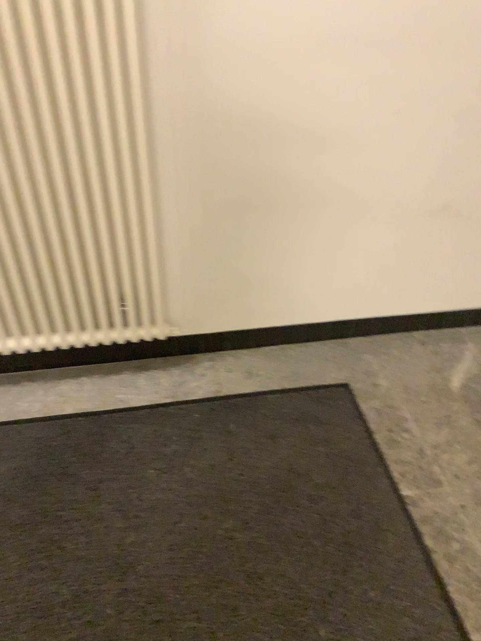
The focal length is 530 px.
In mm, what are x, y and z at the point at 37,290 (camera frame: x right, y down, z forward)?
(-638, -73, 1667)

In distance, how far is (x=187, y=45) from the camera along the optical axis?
1.38 metres

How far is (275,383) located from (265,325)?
24cm

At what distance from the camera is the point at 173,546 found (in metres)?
1.40

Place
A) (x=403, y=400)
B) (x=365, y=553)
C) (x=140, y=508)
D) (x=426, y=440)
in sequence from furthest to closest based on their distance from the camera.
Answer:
(x=403, y=400) → (x=426, y=440) → (x=140, y=508) → (x=365, y=553)

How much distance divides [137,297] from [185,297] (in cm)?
17

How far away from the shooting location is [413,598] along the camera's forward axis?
51.2 inches

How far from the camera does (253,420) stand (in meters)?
1.75

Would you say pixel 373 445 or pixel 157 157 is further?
pixel 373 445

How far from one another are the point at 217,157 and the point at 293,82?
0.98ft

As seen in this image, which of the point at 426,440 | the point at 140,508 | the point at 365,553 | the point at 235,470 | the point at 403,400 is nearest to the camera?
the point at 365,553

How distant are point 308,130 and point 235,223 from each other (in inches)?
14.4

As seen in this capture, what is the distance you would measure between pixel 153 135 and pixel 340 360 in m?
1.05

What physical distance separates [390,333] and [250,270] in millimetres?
669

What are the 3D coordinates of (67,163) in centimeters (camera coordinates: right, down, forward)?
(-47, -42, 146)

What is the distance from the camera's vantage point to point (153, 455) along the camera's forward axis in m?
1.63

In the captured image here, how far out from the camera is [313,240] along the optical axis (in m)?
1.82

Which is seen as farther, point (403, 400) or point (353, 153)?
point (403, 400)

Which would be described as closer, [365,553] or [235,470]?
[365,553]

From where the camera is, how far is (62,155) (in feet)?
4.72

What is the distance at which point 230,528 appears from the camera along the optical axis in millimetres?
1440

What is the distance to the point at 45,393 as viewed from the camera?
1.84m

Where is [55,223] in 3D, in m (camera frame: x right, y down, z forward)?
(-0.55, -0.27, 1.58)
